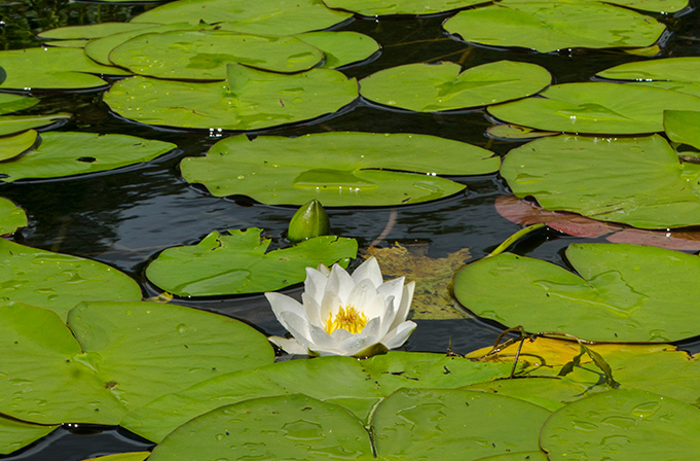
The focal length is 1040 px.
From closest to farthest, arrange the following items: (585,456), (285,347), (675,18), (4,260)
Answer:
(585,456) → (285,347) → (4,260) → (675,18)

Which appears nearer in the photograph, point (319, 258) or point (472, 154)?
point (319, 258)

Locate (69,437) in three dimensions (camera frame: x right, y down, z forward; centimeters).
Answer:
(-43, 32, 164)

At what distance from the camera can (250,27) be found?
3303 millimetres

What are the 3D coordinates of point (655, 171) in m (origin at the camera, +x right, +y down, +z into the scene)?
(0.68, -0.13, 2.25)

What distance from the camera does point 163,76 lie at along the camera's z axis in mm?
2934

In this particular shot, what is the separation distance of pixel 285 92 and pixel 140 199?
596 mm

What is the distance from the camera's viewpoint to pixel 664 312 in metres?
1.78

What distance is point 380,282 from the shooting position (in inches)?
68.4

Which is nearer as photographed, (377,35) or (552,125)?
(552,125)

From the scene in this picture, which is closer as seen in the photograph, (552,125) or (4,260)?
(4,260)

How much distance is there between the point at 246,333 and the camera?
1.81 meters

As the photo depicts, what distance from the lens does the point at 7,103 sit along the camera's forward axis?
289cm

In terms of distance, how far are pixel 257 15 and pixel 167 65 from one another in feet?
1.68

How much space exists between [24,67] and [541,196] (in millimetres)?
1668

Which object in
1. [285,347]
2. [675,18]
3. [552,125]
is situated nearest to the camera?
[285,347]

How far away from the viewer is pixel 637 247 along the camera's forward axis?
6.44 feet

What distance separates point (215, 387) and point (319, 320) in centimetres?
21

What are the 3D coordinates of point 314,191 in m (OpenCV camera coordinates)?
(-0.08, -0.08, 2.31)

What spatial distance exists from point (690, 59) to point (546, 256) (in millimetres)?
1074

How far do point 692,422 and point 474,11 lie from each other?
2.08 meters

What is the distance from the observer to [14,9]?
374 cm

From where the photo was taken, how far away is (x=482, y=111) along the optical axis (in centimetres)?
271
